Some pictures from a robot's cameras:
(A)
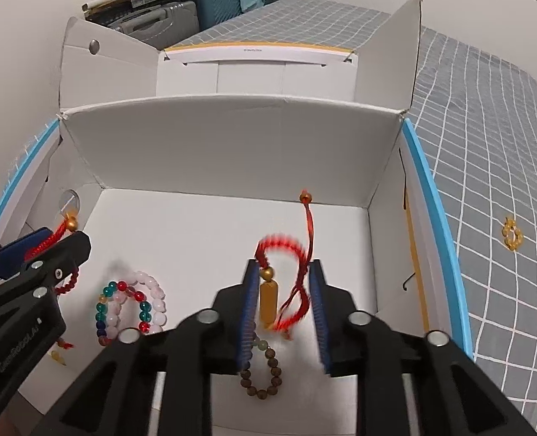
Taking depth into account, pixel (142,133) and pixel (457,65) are nine hundred seven millimetres apart.
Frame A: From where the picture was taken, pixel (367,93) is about two hundred eighty-six millimetres away.
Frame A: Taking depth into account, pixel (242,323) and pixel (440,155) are three hundred seventy-nine millimetres apart.
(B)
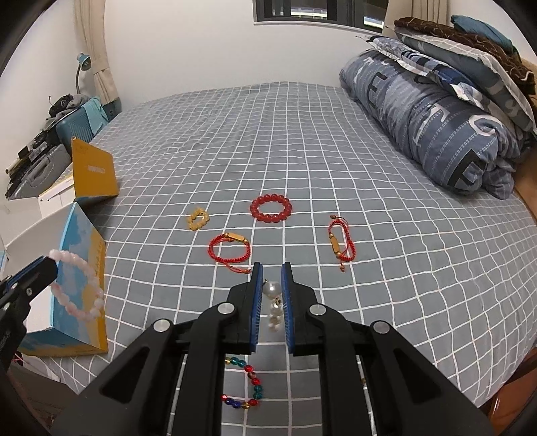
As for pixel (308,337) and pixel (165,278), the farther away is pixel (165,278).
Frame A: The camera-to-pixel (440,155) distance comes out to three hundred nineteen millimetres.
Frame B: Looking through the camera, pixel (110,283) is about two hundred fifty-seven millimetres away.
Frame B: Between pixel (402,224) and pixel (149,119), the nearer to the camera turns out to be pixel (402,224).
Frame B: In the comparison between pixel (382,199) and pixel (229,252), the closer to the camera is pixel (229,252).
